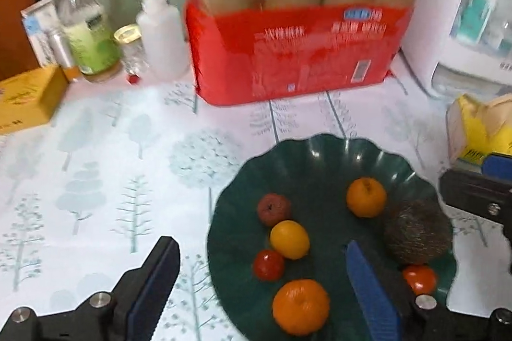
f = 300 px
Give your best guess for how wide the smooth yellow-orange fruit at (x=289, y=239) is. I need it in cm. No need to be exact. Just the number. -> 4
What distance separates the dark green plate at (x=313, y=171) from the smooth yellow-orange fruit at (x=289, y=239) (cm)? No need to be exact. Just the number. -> 9
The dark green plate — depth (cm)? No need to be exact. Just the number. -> 31
